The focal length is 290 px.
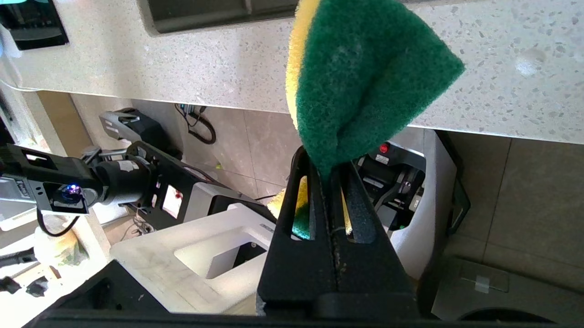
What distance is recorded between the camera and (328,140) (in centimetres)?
9.9

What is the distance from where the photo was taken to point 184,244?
358 mm

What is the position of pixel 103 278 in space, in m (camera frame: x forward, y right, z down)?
(0.281, -0.183, 0.108)

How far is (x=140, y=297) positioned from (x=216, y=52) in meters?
0.287

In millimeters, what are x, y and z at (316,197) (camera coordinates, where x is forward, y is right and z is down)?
(96, 8, 10)

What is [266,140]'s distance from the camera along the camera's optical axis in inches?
61.51

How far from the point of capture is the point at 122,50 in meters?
0.493

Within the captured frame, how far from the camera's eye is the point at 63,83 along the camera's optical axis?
2.257 ft

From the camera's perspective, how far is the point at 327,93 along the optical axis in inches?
3.70

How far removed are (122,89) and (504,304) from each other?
4.163 feet

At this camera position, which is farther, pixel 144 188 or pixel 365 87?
pixel 144 188

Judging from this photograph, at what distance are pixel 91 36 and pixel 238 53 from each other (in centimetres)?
36.5

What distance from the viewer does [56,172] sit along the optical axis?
0.470 metres

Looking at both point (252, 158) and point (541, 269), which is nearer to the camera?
point (541, 269)

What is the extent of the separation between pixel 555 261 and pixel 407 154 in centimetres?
66.8

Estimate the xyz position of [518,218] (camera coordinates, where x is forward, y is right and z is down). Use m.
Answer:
(1.017, 0.789, 0.184)

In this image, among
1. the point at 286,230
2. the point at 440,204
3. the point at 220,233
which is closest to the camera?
the point at 286,230

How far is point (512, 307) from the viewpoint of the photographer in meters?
0.966

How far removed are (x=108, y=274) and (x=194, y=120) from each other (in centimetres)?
164.0

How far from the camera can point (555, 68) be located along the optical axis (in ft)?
0.660

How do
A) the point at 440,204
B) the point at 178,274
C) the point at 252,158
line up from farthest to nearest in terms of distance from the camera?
the point at 252,158
the point at 440,204
the point at 178,274

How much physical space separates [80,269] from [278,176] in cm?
102.4

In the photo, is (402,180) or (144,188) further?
(402,180)
